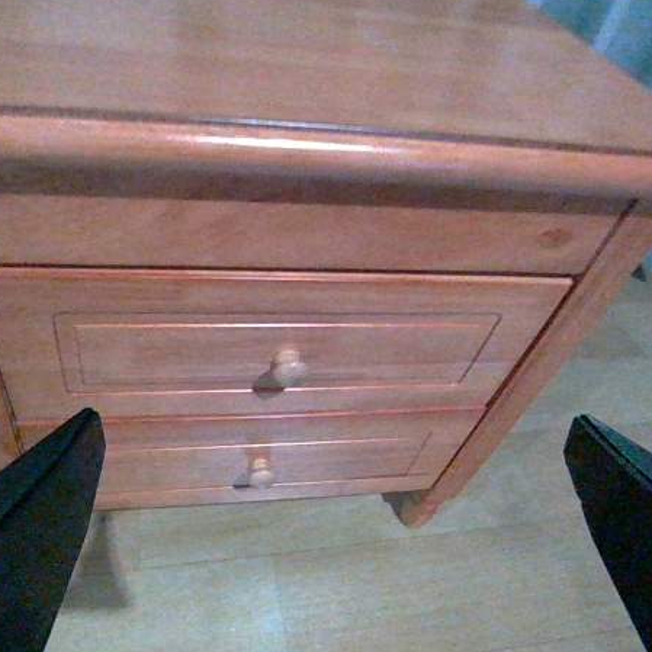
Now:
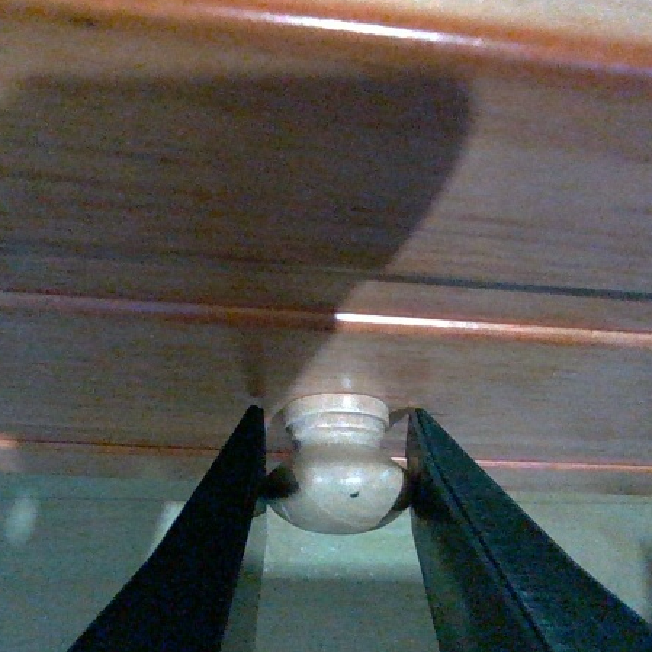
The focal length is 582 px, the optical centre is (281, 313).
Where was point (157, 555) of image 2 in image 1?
on the gripper
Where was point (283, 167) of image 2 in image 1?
out of view
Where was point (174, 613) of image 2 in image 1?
on the gripper
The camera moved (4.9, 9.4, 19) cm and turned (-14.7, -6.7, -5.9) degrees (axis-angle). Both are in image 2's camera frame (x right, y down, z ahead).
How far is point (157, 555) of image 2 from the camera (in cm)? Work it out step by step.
Same point in image 1: it moves with the camera, so can't triangulate
Estimated depth ≈ 6.7 cm
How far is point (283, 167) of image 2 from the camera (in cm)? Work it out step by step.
Same point in image 1: out of view, so can't triangulate
Estimated depth ≈ 5.4 cm
